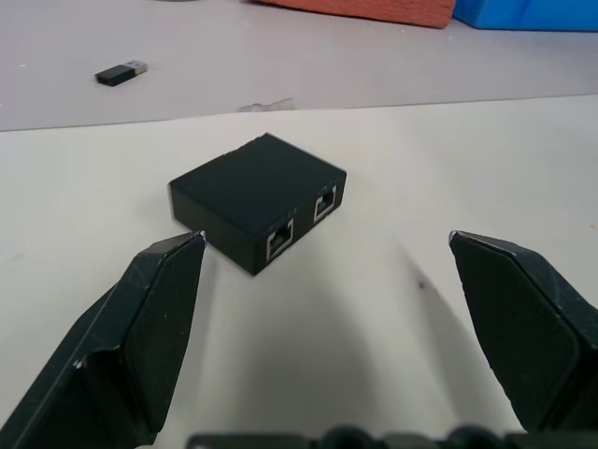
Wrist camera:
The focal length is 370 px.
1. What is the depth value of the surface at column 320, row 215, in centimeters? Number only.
14.5
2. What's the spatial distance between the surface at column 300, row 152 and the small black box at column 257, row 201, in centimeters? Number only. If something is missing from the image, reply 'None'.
3.7
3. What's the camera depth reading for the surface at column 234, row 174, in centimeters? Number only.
14.0
